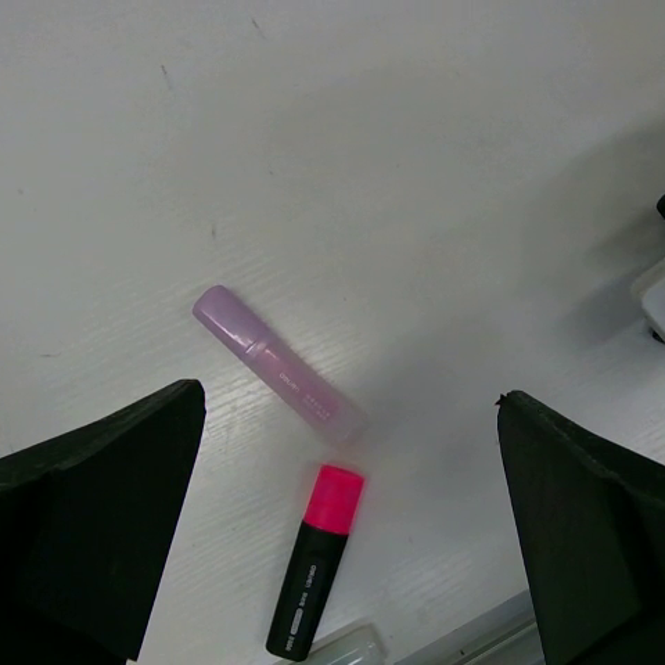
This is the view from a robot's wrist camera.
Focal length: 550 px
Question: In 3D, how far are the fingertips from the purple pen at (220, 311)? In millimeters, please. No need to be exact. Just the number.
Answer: 174

